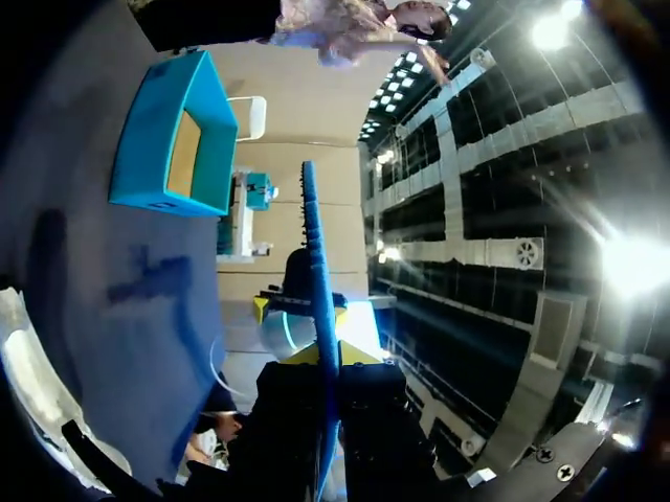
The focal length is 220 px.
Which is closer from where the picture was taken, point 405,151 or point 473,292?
point 473,292

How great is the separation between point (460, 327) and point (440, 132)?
15.256 feet

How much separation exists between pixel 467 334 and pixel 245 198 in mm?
4768

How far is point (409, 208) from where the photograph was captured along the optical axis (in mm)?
5878

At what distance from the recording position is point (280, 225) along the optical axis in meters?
2.269

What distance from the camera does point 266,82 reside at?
1576 mm

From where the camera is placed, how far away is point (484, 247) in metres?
3.682

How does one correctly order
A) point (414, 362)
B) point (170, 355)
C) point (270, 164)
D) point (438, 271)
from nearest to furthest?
point (170, 355)
point (270, 164)
point (438, 271)
point (414, 362)

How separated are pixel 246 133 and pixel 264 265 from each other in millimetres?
1329

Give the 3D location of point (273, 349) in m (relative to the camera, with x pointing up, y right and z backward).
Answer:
(-0.231, -0.145, -0.499)

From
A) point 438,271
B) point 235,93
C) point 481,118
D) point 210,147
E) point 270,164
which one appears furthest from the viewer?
point 438,271

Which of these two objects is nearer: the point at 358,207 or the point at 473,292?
the point at 358,207

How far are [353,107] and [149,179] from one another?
2437mm

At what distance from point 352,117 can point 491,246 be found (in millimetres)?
3448

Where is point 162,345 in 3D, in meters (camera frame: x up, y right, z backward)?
(-0.224, -0.426, -0.401)

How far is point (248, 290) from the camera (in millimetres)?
2085

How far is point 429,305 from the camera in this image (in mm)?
5113

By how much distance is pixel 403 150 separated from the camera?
578.4 centimetres

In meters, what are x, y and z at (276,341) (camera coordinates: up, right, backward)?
(-0.203, -0.133, -0.490)

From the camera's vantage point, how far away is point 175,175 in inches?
17.99

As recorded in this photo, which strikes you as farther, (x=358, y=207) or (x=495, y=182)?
(x=495, y=182)

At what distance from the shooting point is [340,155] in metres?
2.540

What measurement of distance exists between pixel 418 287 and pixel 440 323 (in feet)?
4.020
